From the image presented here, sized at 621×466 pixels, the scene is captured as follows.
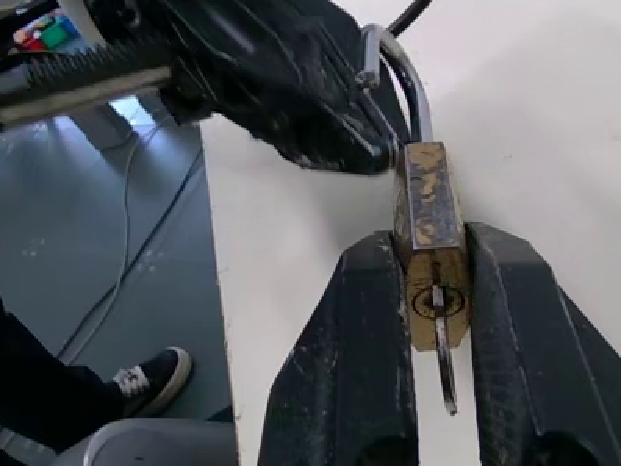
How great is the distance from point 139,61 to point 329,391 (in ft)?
0.33

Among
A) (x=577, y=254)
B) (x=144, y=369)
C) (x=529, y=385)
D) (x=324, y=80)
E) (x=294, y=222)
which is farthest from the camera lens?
(x=144, y=369)

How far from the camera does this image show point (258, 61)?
0.13 meters

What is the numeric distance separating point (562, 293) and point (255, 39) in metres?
0.08

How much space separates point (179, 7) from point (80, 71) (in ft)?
0.08

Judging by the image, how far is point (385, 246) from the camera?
0.294ft

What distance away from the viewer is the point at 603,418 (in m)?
0.06

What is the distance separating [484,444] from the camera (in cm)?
7.3

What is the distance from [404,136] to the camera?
11.5cm

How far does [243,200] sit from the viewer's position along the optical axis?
29.6 cm

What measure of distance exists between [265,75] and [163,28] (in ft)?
0.10

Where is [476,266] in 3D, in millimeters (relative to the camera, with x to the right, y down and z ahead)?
(24, 5, 88)

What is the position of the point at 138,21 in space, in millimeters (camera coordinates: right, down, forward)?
(-41, -51, 149)

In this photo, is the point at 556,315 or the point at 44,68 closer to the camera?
the point at 556,315

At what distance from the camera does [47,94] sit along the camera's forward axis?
137 mm

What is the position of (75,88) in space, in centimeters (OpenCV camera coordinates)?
(-5.1, -3.2, 13.8)

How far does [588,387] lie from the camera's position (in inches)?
2.48

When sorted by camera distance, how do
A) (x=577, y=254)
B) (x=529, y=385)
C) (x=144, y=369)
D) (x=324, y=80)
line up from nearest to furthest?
(x=529, y=385), (x=324, y=80), (x=577, y=254), (x=144, y=369)

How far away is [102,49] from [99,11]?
0.02 m

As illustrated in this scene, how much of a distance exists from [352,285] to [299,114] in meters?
0.05

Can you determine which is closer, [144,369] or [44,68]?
[44,68]

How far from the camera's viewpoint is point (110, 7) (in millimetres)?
157
